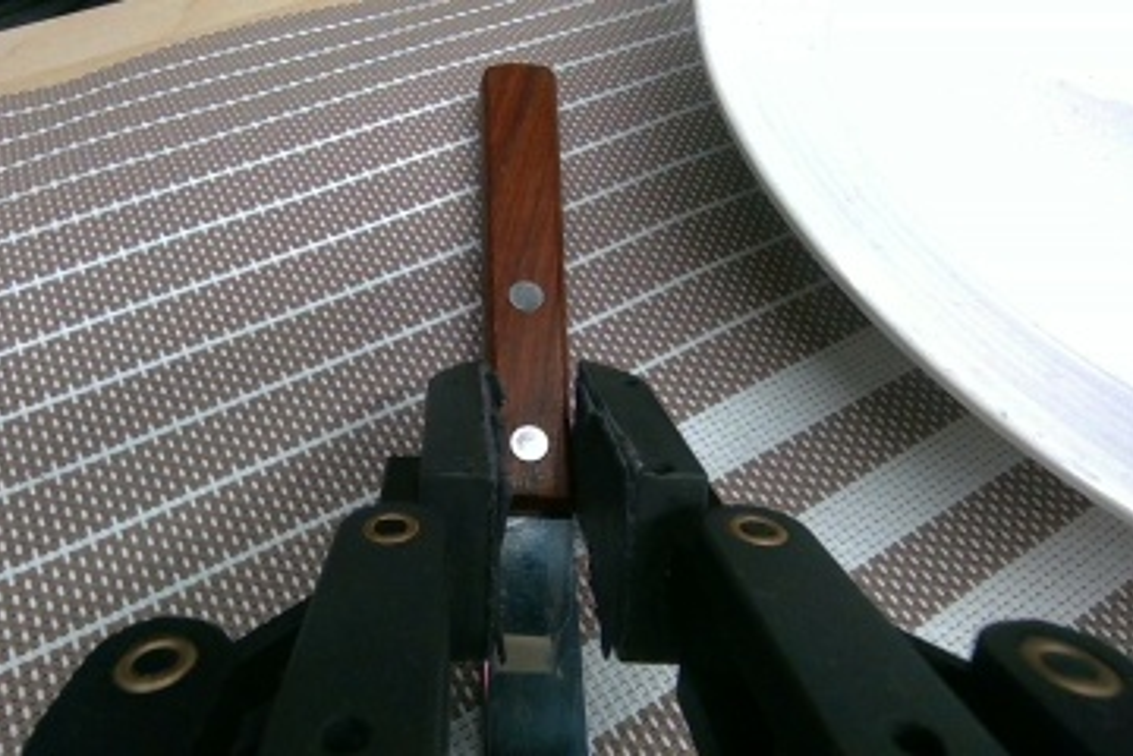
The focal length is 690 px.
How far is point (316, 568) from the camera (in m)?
0.104
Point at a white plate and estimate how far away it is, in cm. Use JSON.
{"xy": [933, 118], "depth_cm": 15.0}
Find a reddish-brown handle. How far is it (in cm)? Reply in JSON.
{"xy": [524, 225], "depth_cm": 11.6}
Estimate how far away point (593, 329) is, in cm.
12.6
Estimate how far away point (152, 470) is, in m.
0.109
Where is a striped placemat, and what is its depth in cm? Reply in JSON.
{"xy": [177, 237], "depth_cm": 13.1}
